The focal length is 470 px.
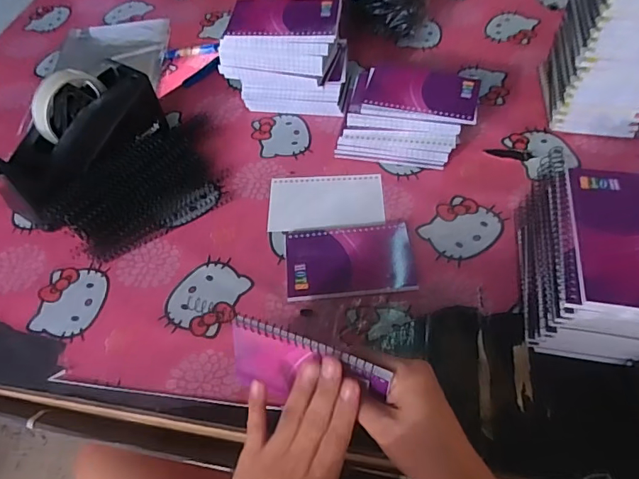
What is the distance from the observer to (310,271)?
484 mm

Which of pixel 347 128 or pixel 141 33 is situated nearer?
pixel 347 128

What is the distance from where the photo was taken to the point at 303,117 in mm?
632

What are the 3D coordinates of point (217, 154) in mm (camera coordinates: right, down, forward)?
(-129, -107, 592)

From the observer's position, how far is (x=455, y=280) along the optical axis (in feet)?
1.559

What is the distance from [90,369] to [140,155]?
0.849 ft

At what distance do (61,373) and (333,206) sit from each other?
321 millimetres

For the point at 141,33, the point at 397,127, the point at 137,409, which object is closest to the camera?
the point at 137,409

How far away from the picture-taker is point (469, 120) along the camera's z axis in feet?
1.772

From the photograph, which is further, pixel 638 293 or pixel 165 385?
pixel 165 385

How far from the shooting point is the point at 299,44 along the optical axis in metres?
0.549

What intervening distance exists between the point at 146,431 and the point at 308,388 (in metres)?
0.181

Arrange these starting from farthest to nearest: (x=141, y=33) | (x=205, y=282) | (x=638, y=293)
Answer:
(x=141, y=33)
(x=205, y=282)
(x=638, y=293)

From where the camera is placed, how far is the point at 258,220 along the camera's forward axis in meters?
0.537

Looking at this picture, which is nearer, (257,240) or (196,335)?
(196,335)

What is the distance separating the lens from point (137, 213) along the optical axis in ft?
1.764

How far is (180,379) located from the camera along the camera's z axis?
1.414 feet

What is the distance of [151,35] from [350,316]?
0.613 meters

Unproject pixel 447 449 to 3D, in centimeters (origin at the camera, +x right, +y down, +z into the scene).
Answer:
(8.9, 14.6, 32.9)

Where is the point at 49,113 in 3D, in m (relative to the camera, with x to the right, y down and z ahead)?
(-0.298, -0.140, 0.516)

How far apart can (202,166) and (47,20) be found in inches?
20.72

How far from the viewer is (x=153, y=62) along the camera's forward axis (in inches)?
28.59

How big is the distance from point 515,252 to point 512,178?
10.8 centimetres
